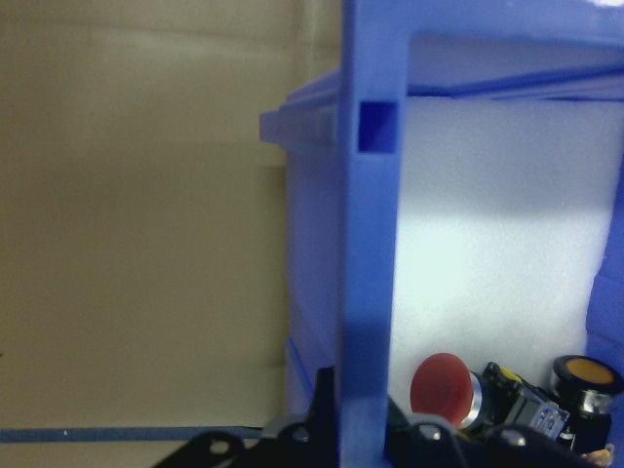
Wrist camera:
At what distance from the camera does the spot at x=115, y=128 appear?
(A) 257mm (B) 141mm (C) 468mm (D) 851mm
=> (A)
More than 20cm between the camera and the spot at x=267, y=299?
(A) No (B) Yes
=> (B)
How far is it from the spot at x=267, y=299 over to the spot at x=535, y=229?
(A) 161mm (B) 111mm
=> (A)
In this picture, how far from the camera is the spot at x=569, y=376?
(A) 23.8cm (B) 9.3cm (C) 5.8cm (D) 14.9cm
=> (A)
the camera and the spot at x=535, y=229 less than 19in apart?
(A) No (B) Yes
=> (B)
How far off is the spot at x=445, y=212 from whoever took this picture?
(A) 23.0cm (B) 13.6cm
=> (A)
